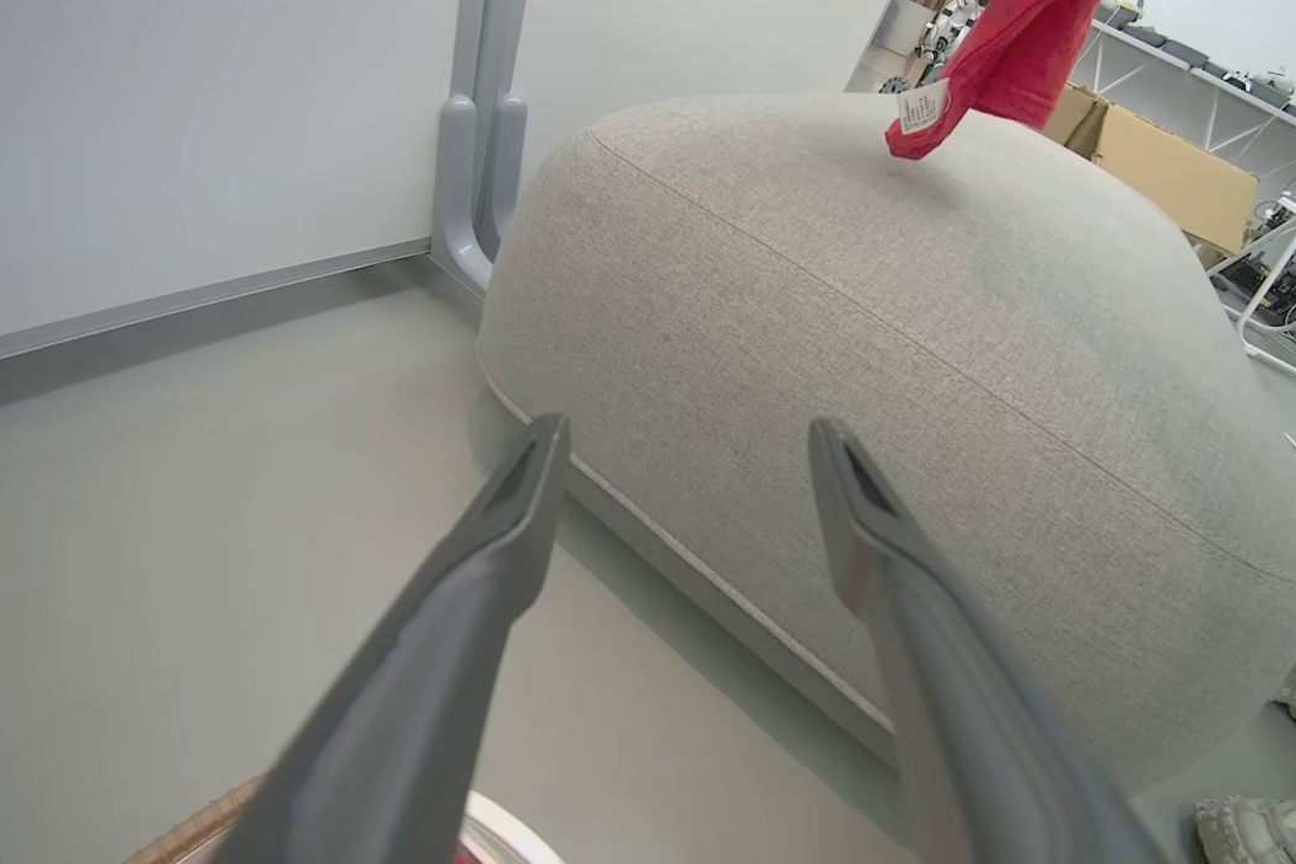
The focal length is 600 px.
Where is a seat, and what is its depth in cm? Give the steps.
Location: (929, 349)
Opposite edges: (593, 124), (1270, 696)
Size in pixels = √((1270 - 593)² + (696 - 124)²) = 886 px
Physical size ≈ 51.6 cm
Distance = focal length × physical size / size in pixels = 600 × 51.6 / 886 = 34.9 cm
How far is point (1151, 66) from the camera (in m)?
2.813
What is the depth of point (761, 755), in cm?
46.6
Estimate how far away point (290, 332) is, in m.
0.613
